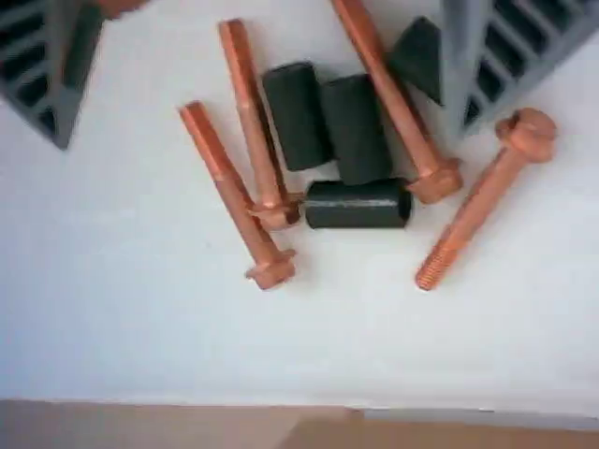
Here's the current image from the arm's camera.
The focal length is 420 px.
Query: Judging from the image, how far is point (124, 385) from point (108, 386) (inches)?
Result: 0.4 in.
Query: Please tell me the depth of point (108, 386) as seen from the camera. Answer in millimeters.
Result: 232 mm.
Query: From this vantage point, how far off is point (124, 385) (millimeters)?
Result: 232 mm.
